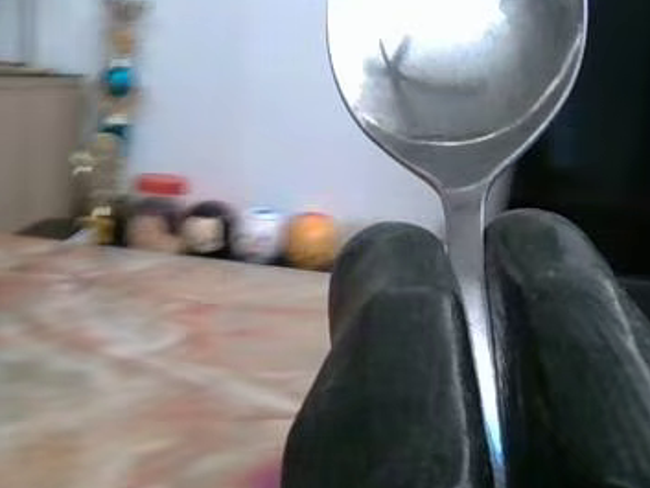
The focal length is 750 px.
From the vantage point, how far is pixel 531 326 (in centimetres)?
6.8

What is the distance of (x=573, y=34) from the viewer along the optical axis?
0.366ft

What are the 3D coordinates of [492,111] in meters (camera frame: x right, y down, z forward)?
(0.025, -0.020, 0.111)

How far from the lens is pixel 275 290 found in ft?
2.706

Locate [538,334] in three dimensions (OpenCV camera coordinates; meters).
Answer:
(0.019, 0.008, 0.066)

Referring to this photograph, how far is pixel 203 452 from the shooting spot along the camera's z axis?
0.431 meters

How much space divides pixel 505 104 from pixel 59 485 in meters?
0.350

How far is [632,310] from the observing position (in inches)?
2.78

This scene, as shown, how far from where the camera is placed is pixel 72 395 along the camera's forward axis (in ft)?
1.597

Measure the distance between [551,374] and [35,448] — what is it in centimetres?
41.3

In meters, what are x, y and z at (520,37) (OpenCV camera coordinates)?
(0.030, -0.031, 0.113)

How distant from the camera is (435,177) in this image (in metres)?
0.110

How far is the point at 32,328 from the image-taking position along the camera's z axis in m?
0.593

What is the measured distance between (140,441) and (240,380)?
108 millimetres

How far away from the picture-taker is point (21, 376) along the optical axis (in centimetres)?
50.6
